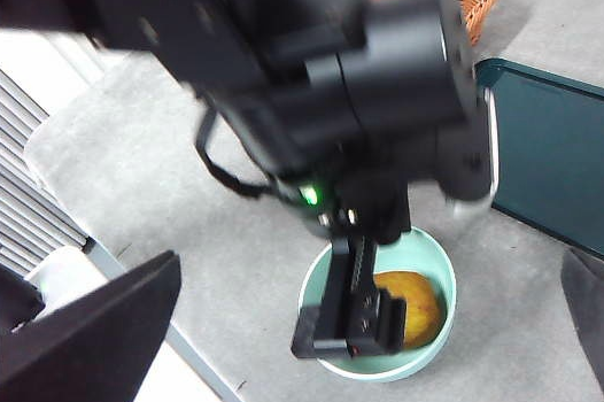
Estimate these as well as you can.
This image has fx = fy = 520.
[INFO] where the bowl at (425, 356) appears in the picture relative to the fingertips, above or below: Below
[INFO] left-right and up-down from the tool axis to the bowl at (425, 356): 3.7 cm to the right, 19.4 cm down
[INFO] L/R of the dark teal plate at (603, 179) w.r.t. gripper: Right
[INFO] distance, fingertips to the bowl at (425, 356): 26.4 cm
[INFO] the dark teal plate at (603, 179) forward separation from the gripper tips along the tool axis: 29.8 cm
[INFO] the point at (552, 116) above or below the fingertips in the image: Above
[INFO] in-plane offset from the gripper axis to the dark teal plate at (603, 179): 19.8 cm to the right, 11.9 cm down
